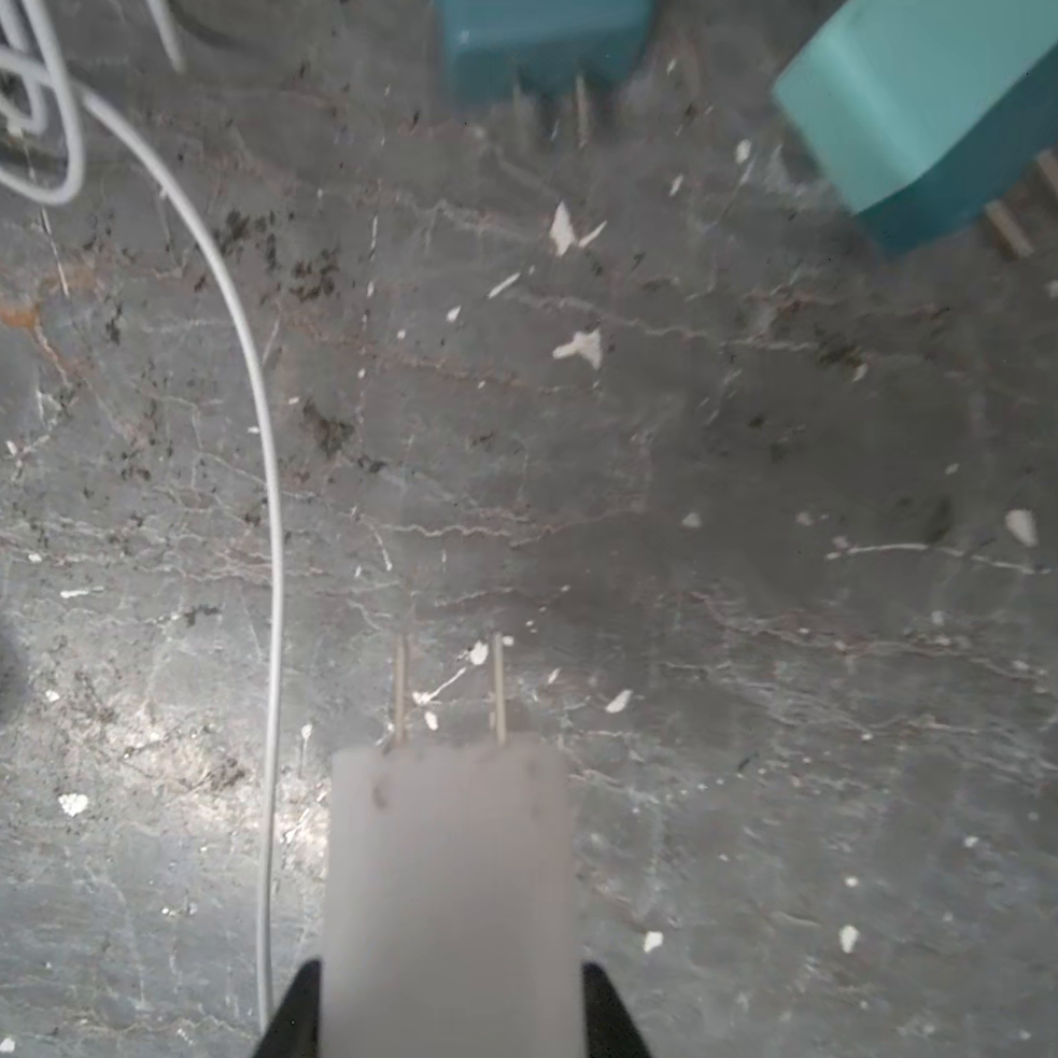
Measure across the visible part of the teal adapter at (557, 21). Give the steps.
Real size: about 3.9 cm
Edge pixels: (440, 21), (650, 21)
Size in the image = 650 - 440 = 210 px
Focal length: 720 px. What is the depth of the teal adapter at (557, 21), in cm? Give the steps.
Depth = focal length * real size / size in the image = 720 * 3.9 / 210 = 13.4 cm
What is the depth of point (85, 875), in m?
0.19
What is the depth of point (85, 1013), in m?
0.20
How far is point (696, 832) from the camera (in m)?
0.18
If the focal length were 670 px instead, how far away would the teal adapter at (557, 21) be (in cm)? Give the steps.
Depth = focal length * real size / size in the image = 670 * 3.9 / 210 = 12.4 cm
